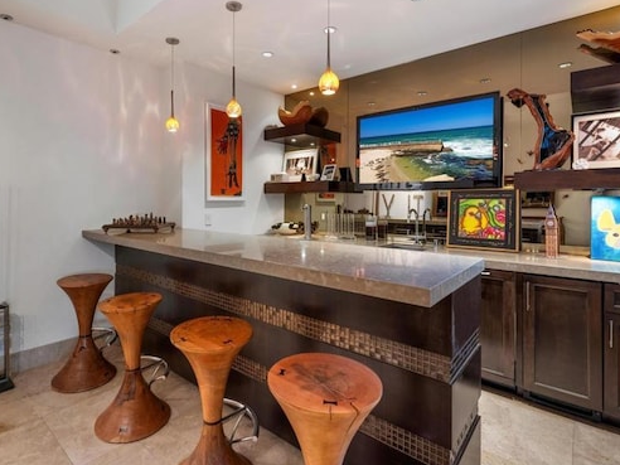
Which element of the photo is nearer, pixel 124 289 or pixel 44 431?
pixel 44 431

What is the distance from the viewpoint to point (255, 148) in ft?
14.5

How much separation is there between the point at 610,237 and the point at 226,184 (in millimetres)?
3391

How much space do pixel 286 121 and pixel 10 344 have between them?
3423 mm

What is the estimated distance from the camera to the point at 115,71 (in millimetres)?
3476

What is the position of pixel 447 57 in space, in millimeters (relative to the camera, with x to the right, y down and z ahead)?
(1279, -1637, 3488)

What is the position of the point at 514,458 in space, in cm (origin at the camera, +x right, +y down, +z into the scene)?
(116, 128, 211)

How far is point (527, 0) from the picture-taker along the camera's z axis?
2667 millimetres

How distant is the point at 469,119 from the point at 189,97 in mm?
2732

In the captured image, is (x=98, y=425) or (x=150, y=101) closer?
(x=98, y=425)

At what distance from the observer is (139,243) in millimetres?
2645

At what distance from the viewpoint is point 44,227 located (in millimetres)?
3057

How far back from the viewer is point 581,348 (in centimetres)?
241

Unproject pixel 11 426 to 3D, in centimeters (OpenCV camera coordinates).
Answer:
(-190, 123, 218)

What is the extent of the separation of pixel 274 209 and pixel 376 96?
185 cm

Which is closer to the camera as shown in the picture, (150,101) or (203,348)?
(203,348)

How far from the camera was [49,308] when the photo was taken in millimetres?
3114

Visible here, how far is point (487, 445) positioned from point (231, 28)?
3.50 meters

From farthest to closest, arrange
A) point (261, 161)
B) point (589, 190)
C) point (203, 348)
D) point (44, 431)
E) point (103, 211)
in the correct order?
point (261, 161) → point (103, 211) → point (589, 190) → point (44, 431) → point (203, 348)

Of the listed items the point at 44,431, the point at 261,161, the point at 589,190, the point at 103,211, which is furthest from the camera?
the point at 261,161

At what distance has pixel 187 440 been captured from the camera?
2.13 m

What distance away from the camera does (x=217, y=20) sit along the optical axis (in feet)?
9.31

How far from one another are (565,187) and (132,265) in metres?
3.58
